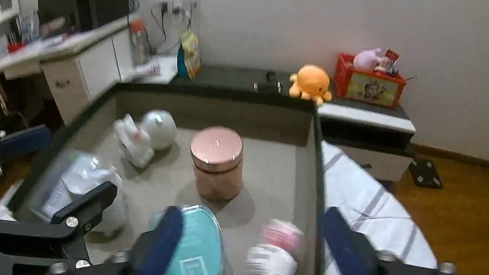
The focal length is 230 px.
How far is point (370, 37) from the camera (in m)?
0.97
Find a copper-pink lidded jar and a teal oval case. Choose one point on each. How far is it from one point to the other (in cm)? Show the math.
Copper-pink lidded jar: at (216, 167), depth ≈ 18.4 cm
Teal oval case: at (196, 255), depth ≈ 13.9 cm
Offset across the image ≈ 5.5 cm
Depth offset = 18.4 − 13.9 = 4.5 cm
Distance = √(offset across the image² + depth offset²) = √(5.5² + 4.5²) = 7.1 cm
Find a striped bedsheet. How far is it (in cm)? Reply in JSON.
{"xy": [370, 213], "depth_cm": 20.7}
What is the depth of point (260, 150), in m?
0.27
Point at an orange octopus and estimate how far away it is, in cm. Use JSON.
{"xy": [311, 82], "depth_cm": 91.0}
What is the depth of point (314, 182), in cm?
18.6
